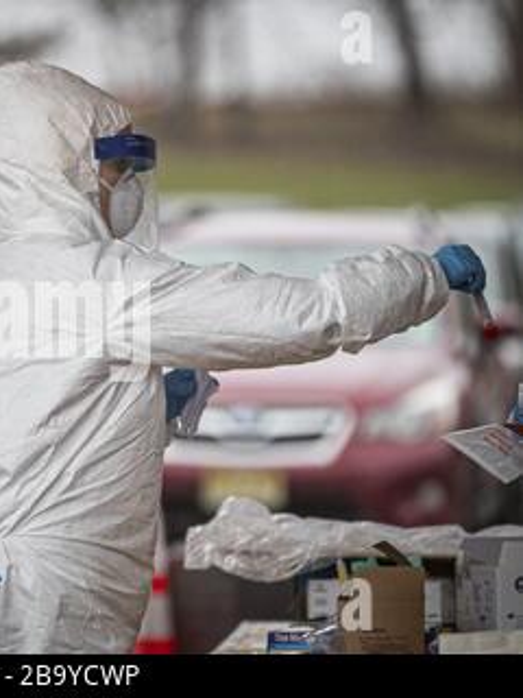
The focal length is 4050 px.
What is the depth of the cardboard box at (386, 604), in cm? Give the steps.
Edge pixels: (337, 610), (425, 610)
Physical size ≈ 18.0 cm
Size in the image = 425 − 337 = 88 px
Distance from the camera = focal length × physical size ÷ size in the image = 4050 × 18.0 ÷ 88 = 828.4 cm
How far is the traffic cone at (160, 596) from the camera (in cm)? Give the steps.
Edge pixels: (161, 519), (160, 654)
Physical size ≈ 37.5 cm
Size in the image = √((161 − 160)² + (654 − 519)²) = 135 px
Distance from the camera = focal length × physical size ÷ size in the image = 4050 × 37.5 ÷ 135 = 1125.0 cm
